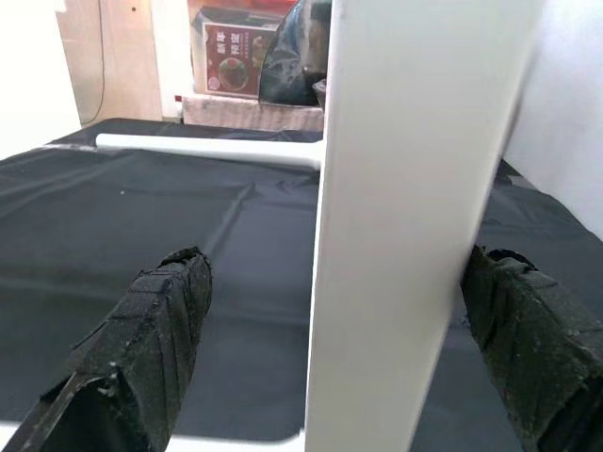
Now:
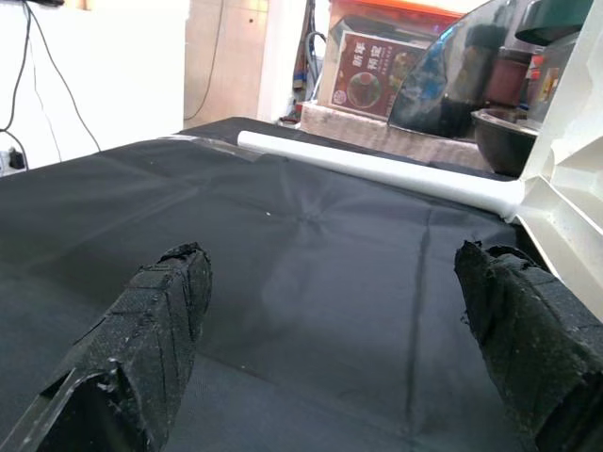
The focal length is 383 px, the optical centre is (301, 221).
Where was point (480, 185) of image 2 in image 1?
[293, 146]
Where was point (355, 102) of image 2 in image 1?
[228, 85]
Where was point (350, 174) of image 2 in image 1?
[198, 154]
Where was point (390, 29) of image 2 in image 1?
[244, 16]
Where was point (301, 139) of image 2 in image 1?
[167, 130]
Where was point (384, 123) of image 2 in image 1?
[256, 101]
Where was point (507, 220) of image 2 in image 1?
[316, 169]
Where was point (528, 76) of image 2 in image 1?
hidden
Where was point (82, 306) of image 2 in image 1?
out of view
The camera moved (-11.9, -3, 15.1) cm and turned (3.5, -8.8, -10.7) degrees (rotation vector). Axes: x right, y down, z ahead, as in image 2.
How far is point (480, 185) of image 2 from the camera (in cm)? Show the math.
Same point in image 1: (293, 146)
Lens distortion: small
Without the rotation = (293, 146) rotated by (-3.5, 8.8, 10.7) degrees = (364, 175)
Disparity in x = 364 - 480 = -116 px
Pixels from centre = 364 - 301 = 63 px
Depth = (focal length * move right - pixels from centre * move ahead) / disparity = (383 * (-11.9) - 63 * 15.1) / (-116) = (-4557.7 - 951.3) / (-116) = -5509 / (-116) = 47.5 cm
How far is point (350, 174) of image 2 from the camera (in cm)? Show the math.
Same point in image 1: (198, 154)
Lens distortion: small
Without the rotation = (198, 154) rotated by (-3.5, 8.8, 10.7) degrees = (271, 167)
Disparity in x = 271 - 350 = -79 px
Pixels from centre = 271 - 301 = -30 px
Depth = (focal length * move right - pixels from centre * move ahead) / disparity = (383 * (-11.9) - (-30) * 15.1) / (-79) = (-4557.7 - (-453)) / (-79) = -4104.7 / (-79) = 52.0 cm
